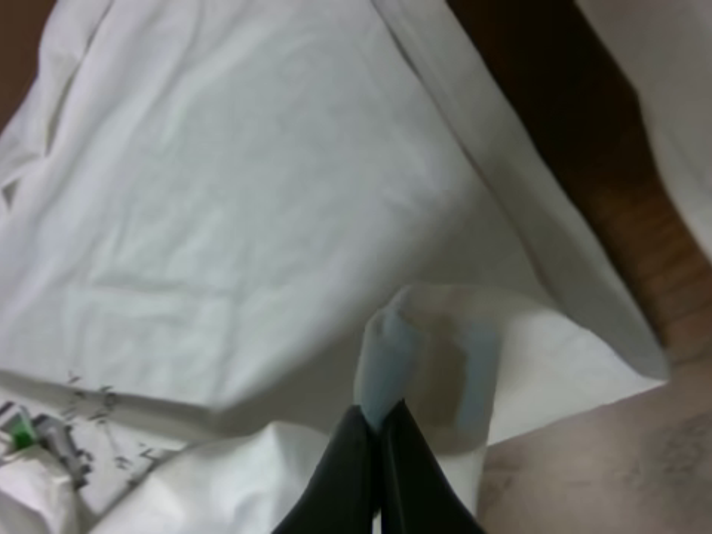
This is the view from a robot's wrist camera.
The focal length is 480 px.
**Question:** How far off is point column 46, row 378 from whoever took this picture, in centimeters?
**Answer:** 33.4

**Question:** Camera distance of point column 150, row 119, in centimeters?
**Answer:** 24.4

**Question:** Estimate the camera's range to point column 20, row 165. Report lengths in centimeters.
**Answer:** 29.9

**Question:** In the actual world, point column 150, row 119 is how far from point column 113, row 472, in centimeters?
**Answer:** 22.1

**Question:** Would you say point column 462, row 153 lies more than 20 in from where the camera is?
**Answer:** No.

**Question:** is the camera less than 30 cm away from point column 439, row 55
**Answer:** Yes.

